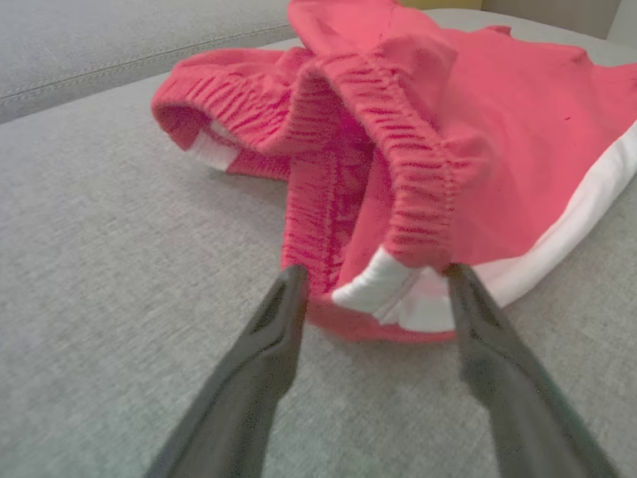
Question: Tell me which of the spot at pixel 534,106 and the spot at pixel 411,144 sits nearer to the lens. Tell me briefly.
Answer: Going with the spot at pixel 411,144.

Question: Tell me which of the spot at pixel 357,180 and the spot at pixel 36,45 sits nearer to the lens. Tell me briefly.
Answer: Going with the spot at pixel 357,180.

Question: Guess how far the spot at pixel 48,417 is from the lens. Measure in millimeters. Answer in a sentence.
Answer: It's 111 millimeters away.

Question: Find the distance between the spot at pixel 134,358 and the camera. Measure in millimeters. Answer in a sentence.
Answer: It's 123 millimeters away.

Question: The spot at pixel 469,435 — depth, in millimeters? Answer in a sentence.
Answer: The depth is 105 millimeters.

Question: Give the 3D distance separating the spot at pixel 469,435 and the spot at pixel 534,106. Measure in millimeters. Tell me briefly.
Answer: Straight line: 206 millimeters.

